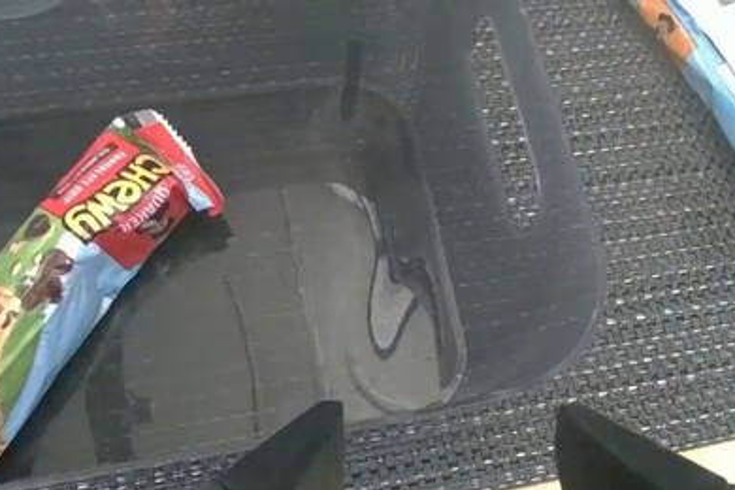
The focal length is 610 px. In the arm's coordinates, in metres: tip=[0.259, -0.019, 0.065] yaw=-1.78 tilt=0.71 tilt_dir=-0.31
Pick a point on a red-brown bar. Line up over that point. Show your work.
Red-brown bar: at (17, 283)
Spot straight below the gripper: (411, 486)
Gap right in the image: about -0.105 m
Gap up in the image: about 0.046 m
Image right, in the arm's axes = (cos(yaw), sin(yaw)) = (cos(-1.78), sin(-1.78)) = (-0.208, -0.978)
Image up, in the arm's axes = (-sin(yaw), cos(yaw)) = (0.978, -0.208)
Move = gap right * image right + gap up * image up = -0.105 * (-0.208, -0.978) + 0.046 * (0.978, -0.208) = (0.067, 0.093) m
Goal = tip + move = (0.259, -0.019) + (0.067, 0.093) = (0.326, 0.074) m
Distance to move = sqrt(0.067^2 + 0.093^2) = 0.115 m
Already lined up (within 0.02 m)? 0.115 >= 0.02, so no
